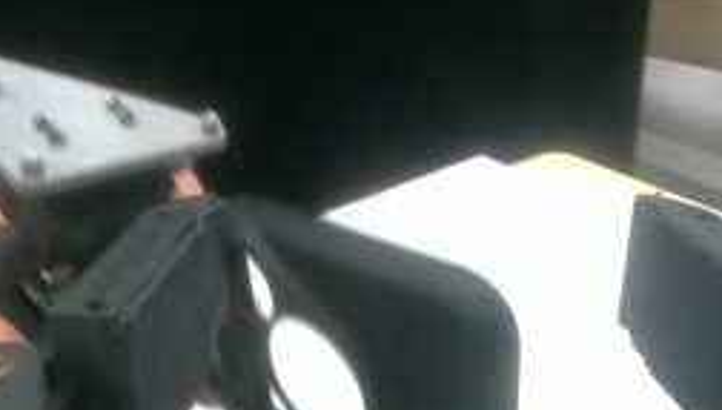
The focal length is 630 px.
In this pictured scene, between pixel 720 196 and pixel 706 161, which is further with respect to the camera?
pixel 706 161

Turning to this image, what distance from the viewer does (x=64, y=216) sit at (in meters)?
0.186

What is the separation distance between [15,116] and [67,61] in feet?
3.314

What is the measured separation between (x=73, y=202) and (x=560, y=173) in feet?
1.695

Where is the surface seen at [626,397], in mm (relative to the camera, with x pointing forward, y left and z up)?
(338, -144, -104)

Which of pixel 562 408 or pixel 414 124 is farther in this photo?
pixel 414 124

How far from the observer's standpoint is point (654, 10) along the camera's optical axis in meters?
1.804

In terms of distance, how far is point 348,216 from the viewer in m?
0.564

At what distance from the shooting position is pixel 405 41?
4.647 ft

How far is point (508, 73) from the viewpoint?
1601 mm

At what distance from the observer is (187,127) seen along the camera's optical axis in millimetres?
196

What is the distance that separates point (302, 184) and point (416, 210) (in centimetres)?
88.3

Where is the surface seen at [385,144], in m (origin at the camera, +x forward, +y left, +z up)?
(1.493, -0.059, 0.145)

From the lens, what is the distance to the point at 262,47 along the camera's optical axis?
4.084 ft

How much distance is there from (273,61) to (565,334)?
100.3 centimetres

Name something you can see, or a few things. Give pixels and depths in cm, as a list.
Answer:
- case (393,394): 11.4 cm

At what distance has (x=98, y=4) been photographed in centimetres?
106.9

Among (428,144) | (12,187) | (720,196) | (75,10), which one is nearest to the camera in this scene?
(12,187)
